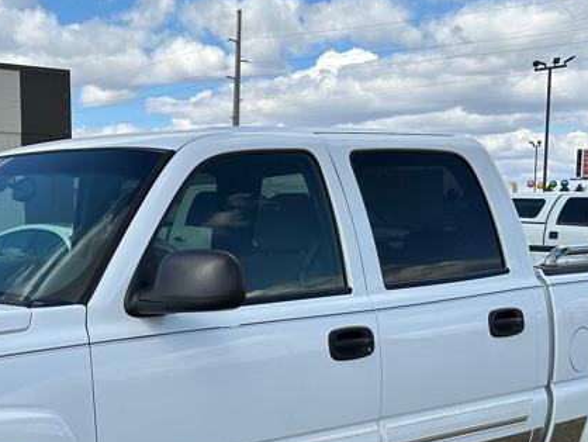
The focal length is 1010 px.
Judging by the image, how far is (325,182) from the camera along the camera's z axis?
377 cm

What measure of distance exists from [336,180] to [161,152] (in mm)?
714

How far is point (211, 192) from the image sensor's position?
11.3ft

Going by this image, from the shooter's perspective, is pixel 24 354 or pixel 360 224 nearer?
pixel 24 354

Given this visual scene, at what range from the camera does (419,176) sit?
4.23 m

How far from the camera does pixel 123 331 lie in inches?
116

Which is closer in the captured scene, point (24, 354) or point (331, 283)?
point (24, 354)

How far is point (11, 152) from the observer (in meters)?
3.99

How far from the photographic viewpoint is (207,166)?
136 inches

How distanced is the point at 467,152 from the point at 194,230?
156 cm

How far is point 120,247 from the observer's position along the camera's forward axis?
10.1ft

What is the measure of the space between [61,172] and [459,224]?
165 cm

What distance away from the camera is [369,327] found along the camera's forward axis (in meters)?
3.64

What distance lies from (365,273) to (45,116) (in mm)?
32732

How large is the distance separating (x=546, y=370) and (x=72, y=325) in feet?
7.64

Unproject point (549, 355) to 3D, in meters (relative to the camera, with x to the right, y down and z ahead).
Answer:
(1.06, 0.57, 4.44)

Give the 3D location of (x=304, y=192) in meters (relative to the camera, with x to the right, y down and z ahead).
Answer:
(0.03, -0.10, 3.75)

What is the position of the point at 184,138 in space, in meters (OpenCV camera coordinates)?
(-0.37, -0.28, 3.49)

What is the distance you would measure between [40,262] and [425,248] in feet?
5.24

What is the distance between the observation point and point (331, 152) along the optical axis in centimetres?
384

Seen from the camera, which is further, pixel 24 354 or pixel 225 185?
pixel 225 185
